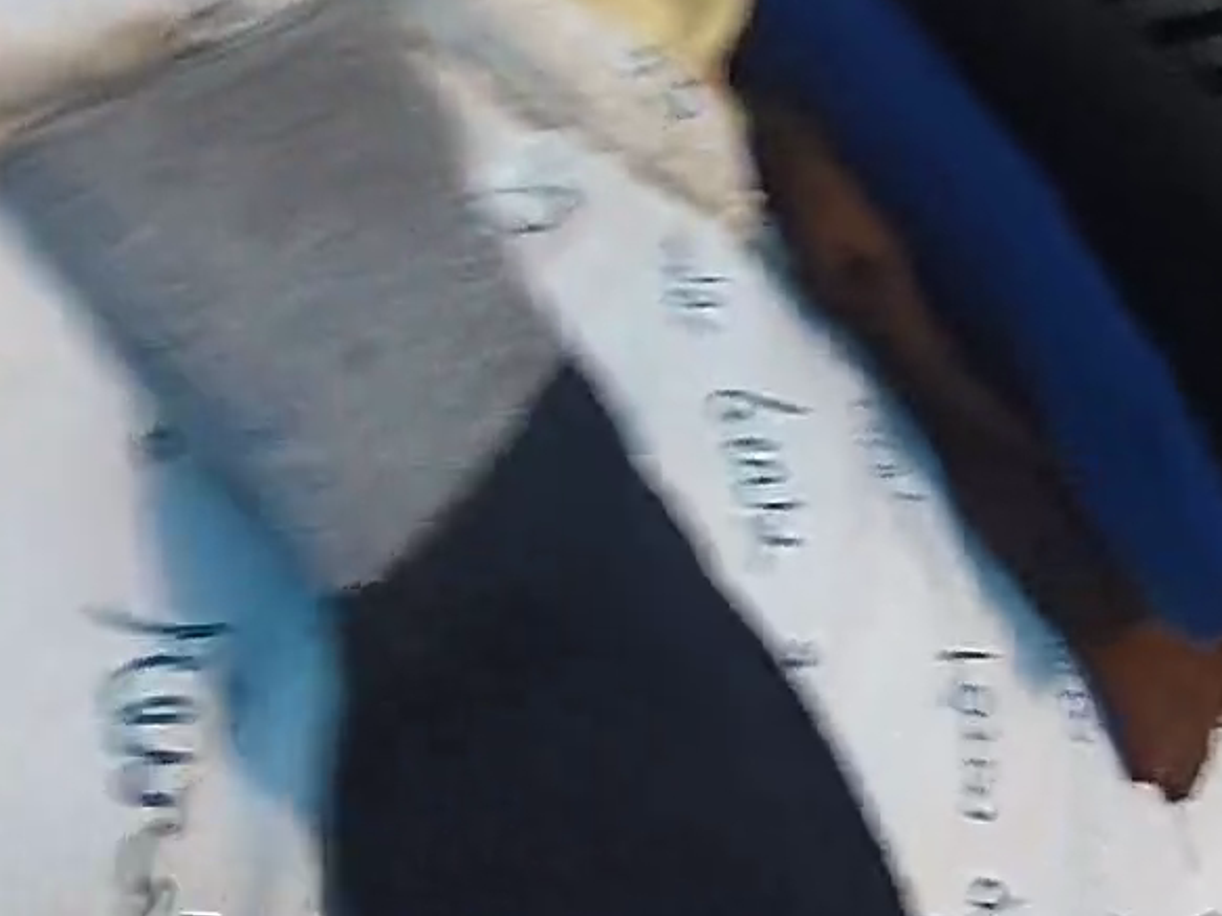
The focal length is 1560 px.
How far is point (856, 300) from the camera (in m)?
0.34
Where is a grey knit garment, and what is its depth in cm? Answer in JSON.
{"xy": [263, 225], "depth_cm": 18.7}
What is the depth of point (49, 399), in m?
0.16
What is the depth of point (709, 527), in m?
0.27
